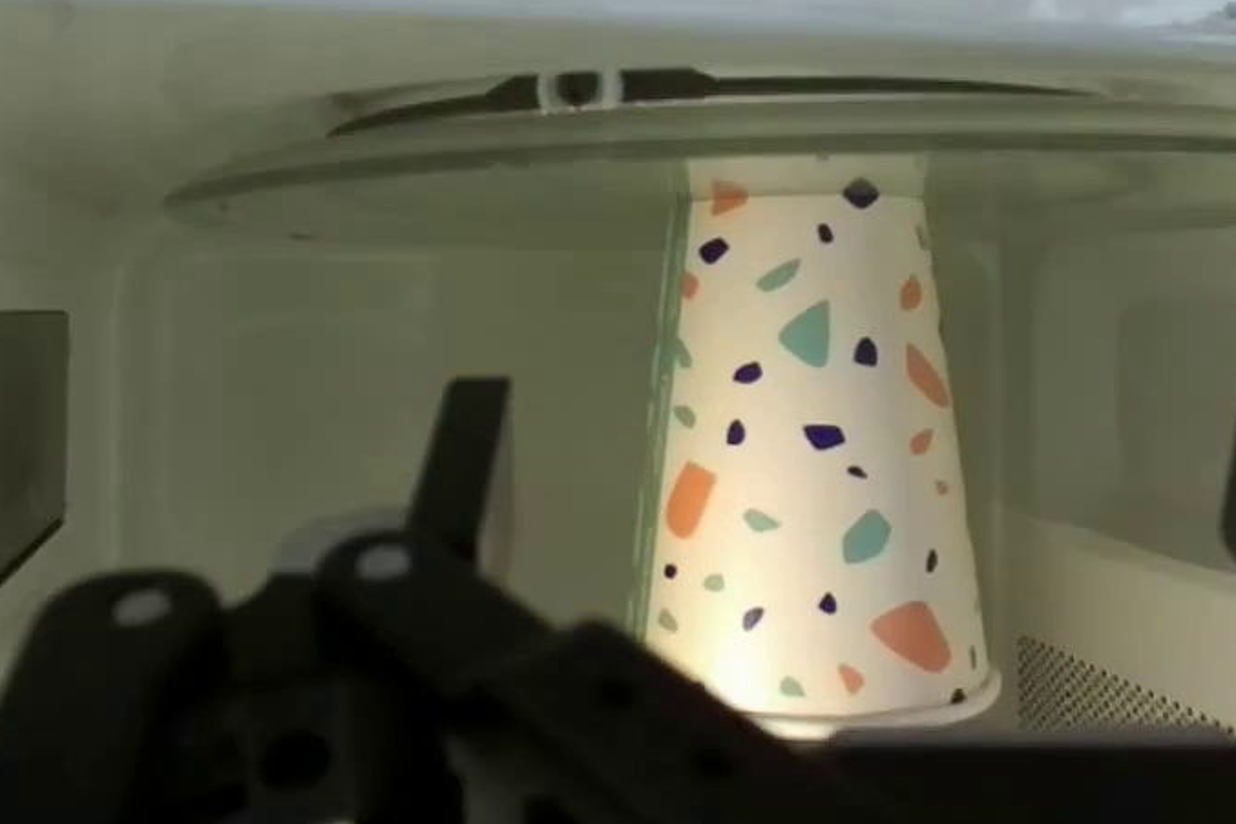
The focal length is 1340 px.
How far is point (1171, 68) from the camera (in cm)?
19.0
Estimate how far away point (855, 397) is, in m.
0.279
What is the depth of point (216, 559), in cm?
44.9
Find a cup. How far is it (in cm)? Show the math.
Pixel: (815, 450)
Edge pixels: (658, 459), (954, 430)
Size in pixels = √((954 − 658)² + (459 − 430)²) = 297 px
Real size ≈ 6.4 cm
Depth = focal length × real size / size in pixels = 1340 × 6.4 / 297 = 28.9 cm
